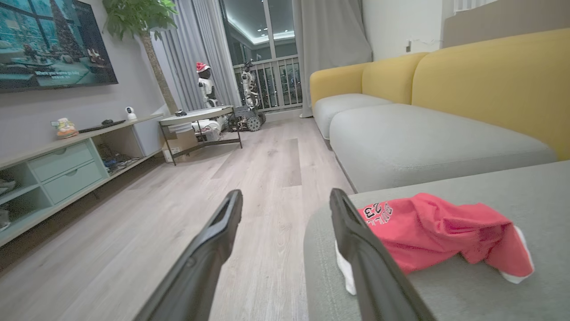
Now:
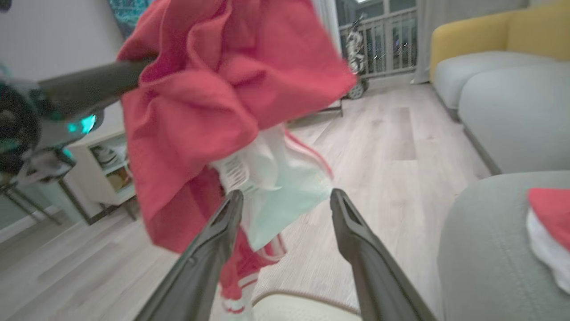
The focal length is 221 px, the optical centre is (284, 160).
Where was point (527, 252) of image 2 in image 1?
[337, 262]
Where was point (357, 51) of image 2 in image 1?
[251, 89]
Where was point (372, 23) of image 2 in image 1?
[263, 65]
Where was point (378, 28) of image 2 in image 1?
[268, 69]
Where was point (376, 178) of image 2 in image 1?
[269, 206]
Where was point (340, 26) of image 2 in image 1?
[234, 65]
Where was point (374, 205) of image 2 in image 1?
[265, 233]
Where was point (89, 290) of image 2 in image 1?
out of view
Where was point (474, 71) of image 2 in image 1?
[337, 110]
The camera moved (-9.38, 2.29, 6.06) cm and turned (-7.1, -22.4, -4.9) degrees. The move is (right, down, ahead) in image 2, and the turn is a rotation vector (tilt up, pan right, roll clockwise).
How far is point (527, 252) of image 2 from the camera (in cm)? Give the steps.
Match in image 1: (337, 262)
Lens distortion: too large to triangulate
Depth by eye ~ 26.6 cm
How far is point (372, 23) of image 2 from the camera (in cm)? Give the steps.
Match in image 1: (263, 65)
Lens distortion: small
With the camera's turn undone = (263, 65) rotated by (7.1, 22.4, 4.9) degrees = (364, 27)
Disparity in x = 364 - 372 = -8 px, too small to triangulate
Depth by eye ~ 335.8 cm
